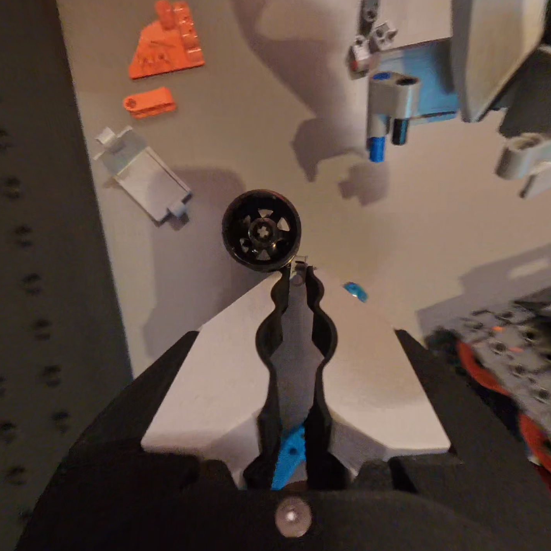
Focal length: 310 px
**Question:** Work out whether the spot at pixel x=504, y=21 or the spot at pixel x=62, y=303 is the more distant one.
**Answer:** Probably the spot at pixel x=62, y=303.

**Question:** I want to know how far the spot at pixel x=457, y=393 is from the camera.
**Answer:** That's 0.070 metres.

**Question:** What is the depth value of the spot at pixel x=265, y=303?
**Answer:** It's 0.106 metres away.

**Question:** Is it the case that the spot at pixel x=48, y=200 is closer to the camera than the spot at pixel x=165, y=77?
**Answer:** Yes.

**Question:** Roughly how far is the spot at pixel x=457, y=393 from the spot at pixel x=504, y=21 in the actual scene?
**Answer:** Roughly 0.089 metres in a straight line.

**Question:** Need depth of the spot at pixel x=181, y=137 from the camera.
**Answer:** Somewhere near 0.178 metres.

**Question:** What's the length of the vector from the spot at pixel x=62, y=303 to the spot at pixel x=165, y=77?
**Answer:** I get 0.126 metres.

